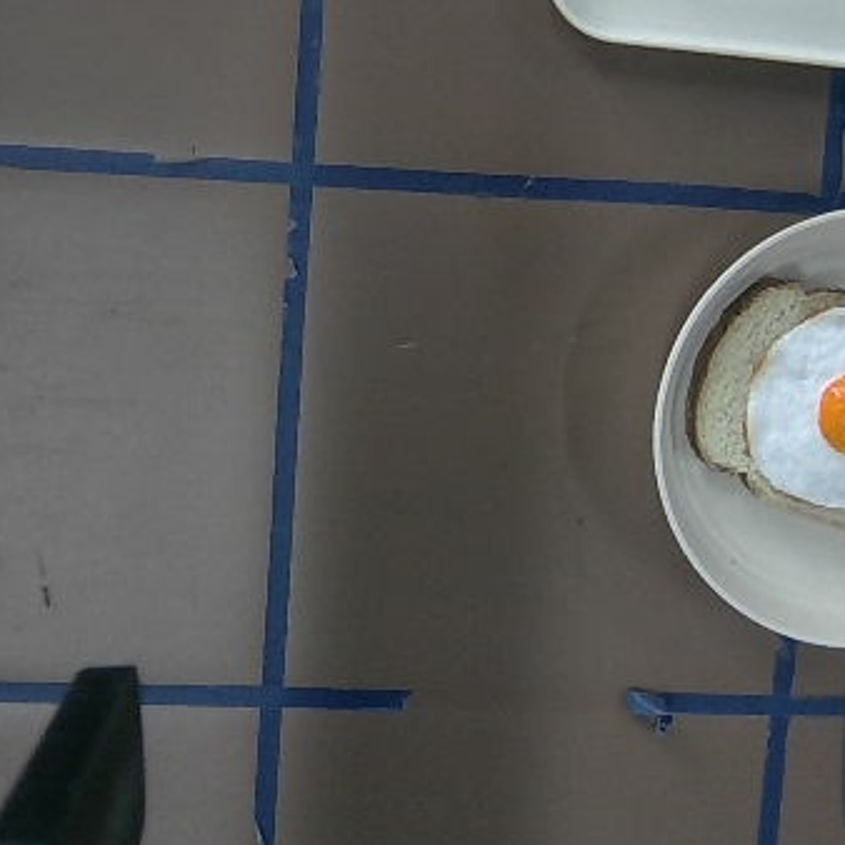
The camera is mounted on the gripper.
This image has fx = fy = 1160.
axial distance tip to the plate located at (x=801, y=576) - 366 millimeters.
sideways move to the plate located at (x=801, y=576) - 176 millimeters to the right.
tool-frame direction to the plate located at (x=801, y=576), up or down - Down.
